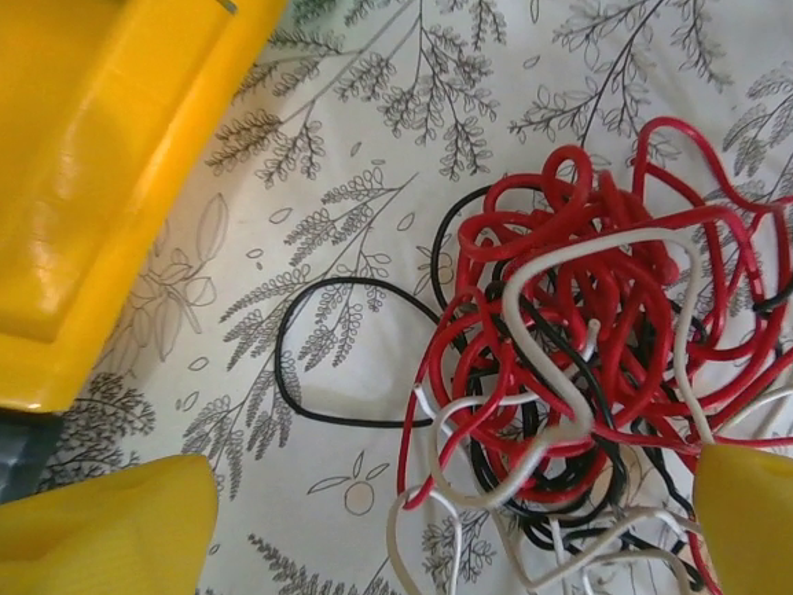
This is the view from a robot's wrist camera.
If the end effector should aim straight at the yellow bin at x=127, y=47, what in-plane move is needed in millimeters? left: 74 millimetres, up: 67 millimetres
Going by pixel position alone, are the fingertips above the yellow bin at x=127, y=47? no
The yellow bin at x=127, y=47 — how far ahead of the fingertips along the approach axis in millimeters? 62 millimetres
